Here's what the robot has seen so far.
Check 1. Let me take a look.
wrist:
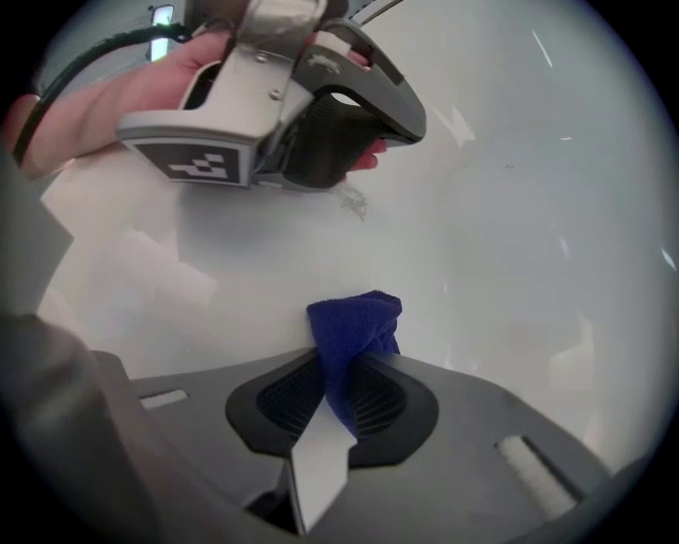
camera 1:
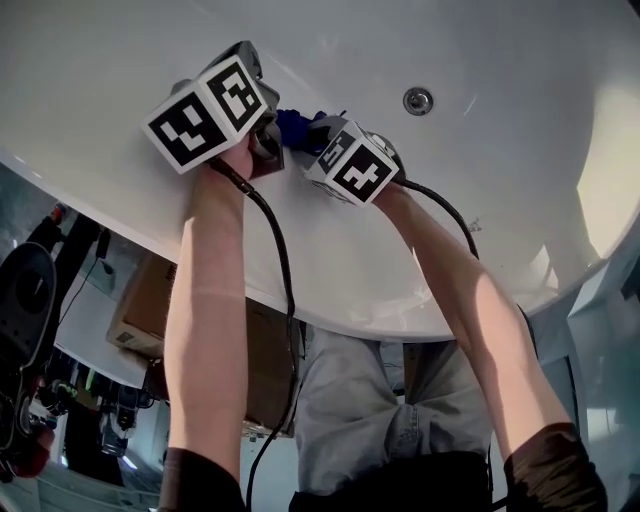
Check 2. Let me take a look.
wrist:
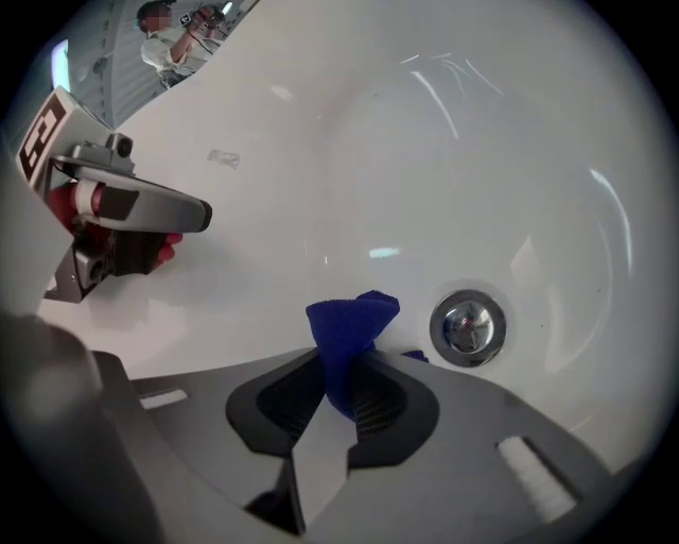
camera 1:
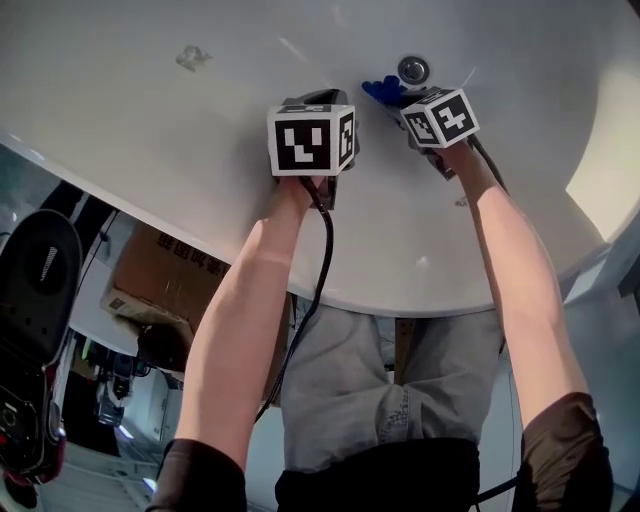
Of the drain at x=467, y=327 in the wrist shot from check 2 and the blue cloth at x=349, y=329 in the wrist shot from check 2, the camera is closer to the blue cloth.
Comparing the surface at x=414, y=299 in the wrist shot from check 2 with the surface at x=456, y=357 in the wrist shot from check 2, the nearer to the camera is the surface at x=456, y=357 in the wrist shot from check 2.
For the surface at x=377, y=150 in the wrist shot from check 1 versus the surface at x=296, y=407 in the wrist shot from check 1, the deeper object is the surface at x=377, y=150 in the wrist shot from check 1.
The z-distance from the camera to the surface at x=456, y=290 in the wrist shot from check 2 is 13.4 cm.
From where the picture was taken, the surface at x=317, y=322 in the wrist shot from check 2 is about 9.8 cm away.
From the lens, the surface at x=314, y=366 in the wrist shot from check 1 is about 8.9 cm away.
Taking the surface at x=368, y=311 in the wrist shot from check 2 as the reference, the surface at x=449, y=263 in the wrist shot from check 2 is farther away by 4.6 cm.
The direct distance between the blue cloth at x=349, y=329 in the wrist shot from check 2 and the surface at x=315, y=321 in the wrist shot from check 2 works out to 2.2 cm.
